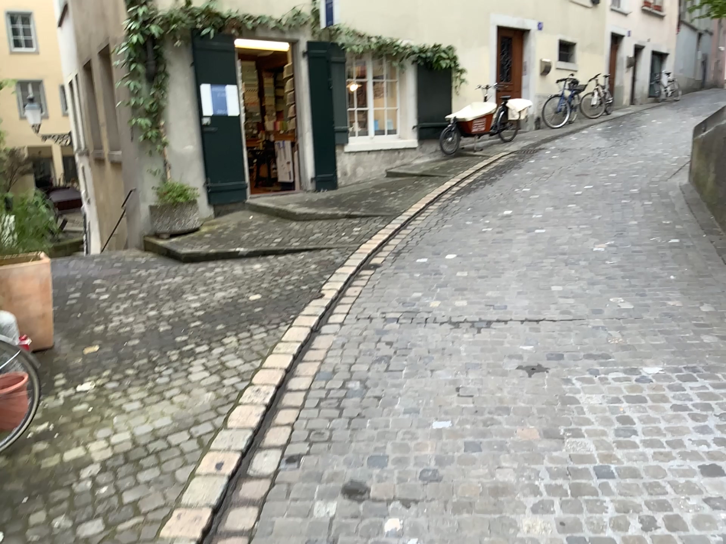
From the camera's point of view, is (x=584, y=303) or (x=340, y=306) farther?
(x=340, y=306)

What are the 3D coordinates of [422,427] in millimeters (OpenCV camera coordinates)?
(308, 730, 2832)

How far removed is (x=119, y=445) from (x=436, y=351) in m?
1.83

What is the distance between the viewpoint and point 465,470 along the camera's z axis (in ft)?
8.14

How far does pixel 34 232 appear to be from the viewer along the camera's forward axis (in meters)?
4.18

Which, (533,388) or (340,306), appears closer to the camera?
(533,388)

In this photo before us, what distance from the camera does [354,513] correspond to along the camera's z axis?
228cm

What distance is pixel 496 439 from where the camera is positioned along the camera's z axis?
8.81ft

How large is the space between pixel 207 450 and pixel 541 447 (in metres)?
1.47

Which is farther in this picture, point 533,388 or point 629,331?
point 629,331

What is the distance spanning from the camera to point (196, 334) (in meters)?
4.14

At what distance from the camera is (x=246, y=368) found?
11.6ft

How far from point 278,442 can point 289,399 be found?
1.35ft

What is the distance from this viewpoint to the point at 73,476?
260cm

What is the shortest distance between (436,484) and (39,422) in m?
2.08

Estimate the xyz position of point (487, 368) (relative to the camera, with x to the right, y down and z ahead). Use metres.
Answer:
(0.73, 0.54, 3.38)

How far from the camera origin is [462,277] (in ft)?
16.4

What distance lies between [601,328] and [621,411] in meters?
1.03

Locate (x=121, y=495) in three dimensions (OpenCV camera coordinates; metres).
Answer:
(-0.94, 0.90, 2.42)

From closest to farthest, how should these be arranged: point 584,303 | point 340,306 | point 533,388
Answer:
point 533,388, point 584,303, point 340,306

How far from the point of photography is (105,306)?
4.96 metres

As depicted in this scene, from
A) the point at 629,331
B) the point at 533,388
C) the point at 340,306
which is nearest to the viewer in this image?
the point at 533,388

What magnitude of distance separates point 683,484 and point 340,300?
2.85 meters
